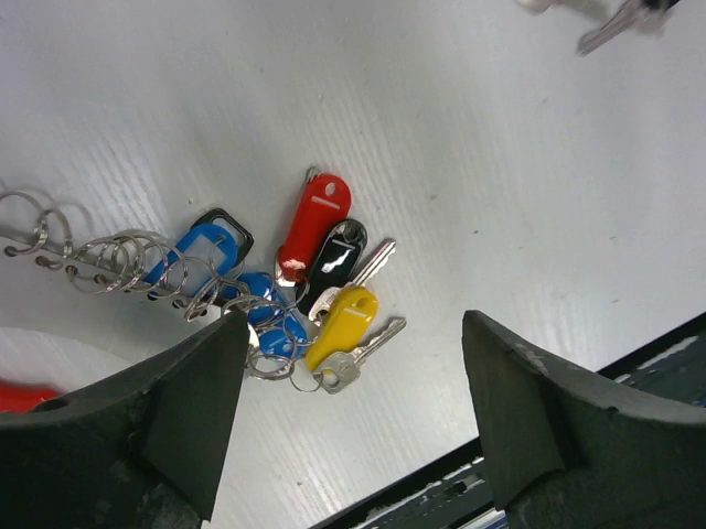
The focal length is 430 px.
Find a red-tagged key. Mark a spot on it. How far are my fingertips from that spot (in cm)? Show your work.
Where the fingertips would meet: pixel (352, 319), depth ≈ 14.9 cm
Red-tagged key: pixel (324, 204), depth ≈ 18.3 cm
Ahead = object depth - fingertip depth = 18.3 - 14.9 = 3.4 cm
Right of the fingertips ≈ -1.2 cm
Down from the fingertips ≈ -4.4 cm
Straight-line distance = √(ahead² + right² + down²) = √(3.4² + (-1.2)² + (-4.4)²) = 5.7 cm
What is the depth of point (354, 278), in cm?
20.0
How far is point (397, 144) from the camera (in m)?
0.187
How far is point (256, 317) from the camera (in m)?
0.190
